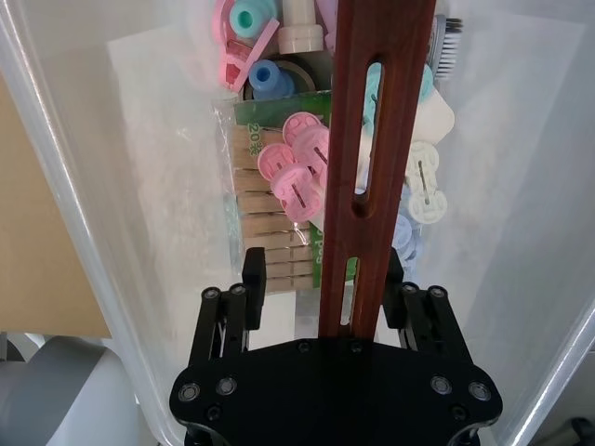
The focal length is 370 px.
Depth to the spot at pixel column 501, row 62, please. (Unit: cm) No need to be exact. Return JSON. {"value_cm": 23}
Could you tell me how far apart the spot at pixel column 304, row 28 and the spot at pixel column 501, row 62 really are? (Unit: cm) No need to be exact. Return JSON. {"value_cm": 13}
Distance of the spot at pixel column 304, row 28 from the lens? (Unit: cm) No need to be exact. Return JSON. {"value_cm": 20}
